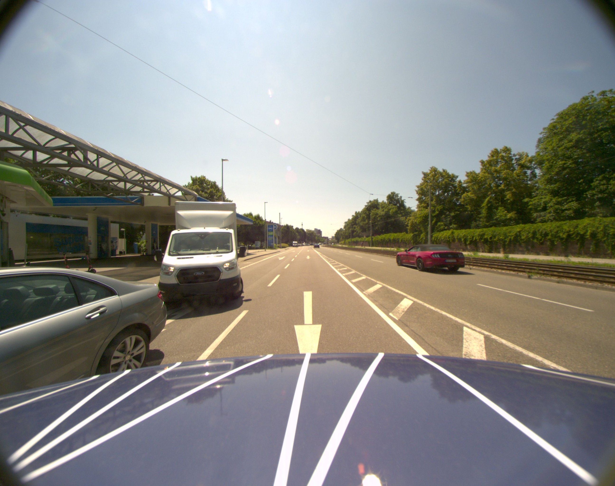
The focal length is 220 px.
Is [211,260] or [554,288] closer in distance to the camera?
[211,260]

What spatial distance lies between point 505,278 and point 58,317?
44.8 ft

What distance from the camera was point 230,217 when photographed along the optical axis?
8030 millimetres

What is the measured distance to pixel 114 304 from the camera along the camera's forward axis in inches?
99.5

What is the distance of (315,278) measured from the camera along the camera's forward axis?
10.5m

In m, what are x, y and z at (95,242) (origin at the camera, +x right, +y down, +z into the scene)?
(-21.73, -0.26, 21.99)

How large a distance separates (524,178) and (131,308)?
141 feet

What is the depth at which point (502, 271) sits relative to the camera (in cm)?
1165

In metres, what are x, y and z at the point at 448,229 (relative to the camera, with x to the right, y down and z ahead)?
(23.03, -2.69, 35.57)

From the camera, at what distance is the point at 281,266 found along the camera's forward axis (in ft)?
52.6

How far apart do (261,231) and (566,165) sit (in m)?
59.6

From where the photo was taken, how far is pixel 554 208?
19129mm

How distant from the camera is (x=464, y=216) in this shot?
35.3 meters

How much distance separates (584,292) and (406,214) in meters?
67.1

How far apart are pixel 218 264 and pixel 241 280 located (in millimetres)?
5036

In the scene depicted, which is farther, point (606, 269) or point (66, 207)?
point (66, 207)

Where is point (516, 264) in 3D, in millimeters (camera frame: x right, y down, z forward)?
(13436, 1247, 13991)

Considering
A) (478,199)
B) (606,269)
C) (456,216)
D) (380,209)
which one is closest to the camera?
(606,269)

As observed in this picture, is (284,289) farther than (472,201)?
No

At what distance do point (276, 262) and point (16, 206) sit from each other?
1471cm

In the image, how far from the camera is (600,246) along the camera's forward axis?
1571 cm

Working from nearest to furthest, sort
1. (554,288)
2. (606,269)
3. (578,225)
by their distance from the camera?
(554,288), (606,269), (578,225)

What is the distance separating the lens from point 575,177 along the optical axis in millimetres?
20134
